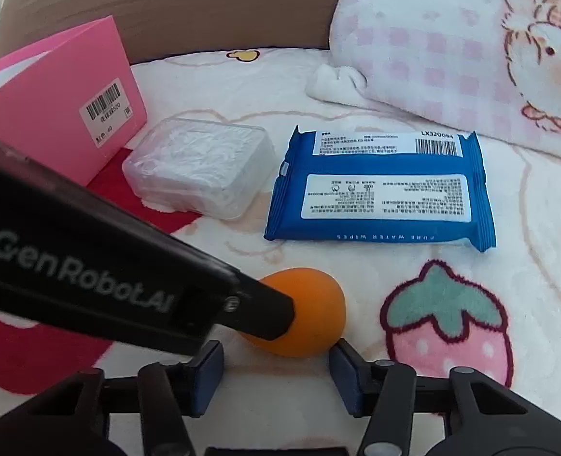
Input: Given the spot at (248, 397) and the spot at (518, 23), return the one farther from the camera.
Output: The spot at (518, 23).
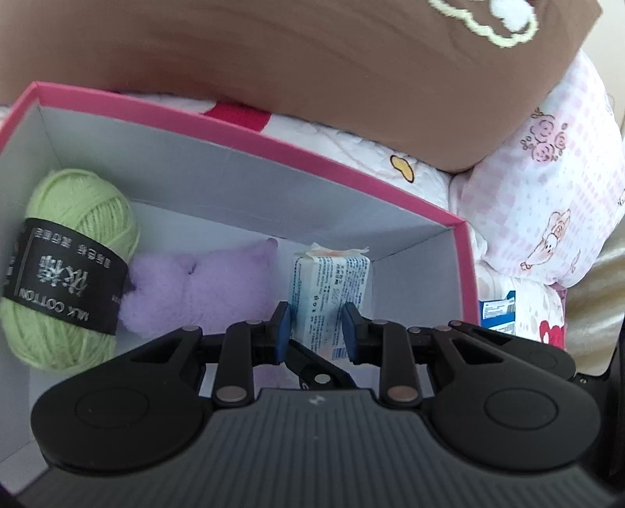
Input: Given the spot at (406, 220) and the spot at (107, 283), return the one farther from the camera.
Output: The spot at (406, 220).
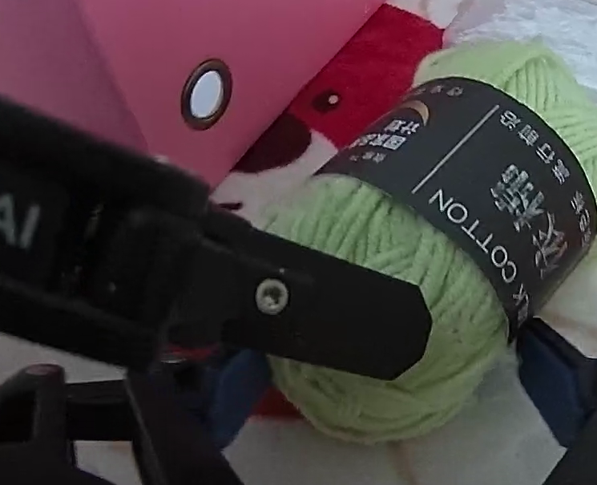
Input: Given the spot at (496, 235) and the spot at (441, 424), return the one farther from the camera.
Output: The spot at (441, 424).
